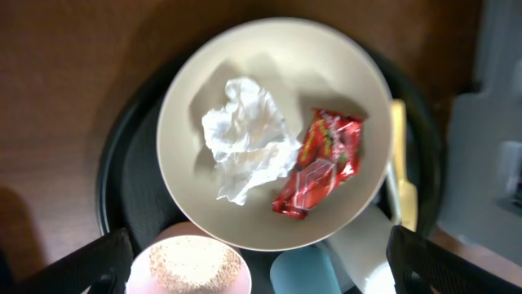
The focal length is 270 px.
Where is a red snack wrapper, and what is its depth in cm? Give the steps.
Pixel: (327, 164)
Edges: (301, 218), (346, 116)
Apparent span = sqrt((346 - 301)^2 + (218 - 116)^2) = 111 px
Physical span ≈ 11.1 cm
Distance from the camera = focal length * physical span / apparent span = 270 * 11.1 / 111 = 27.0 cm
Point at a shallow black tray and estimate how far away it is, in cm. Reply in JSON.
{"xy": [139, 208], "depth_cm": 28.1}
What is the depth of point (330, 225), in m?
0.26
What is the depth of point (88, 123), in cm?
25.6
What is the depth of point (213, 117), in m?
0.23
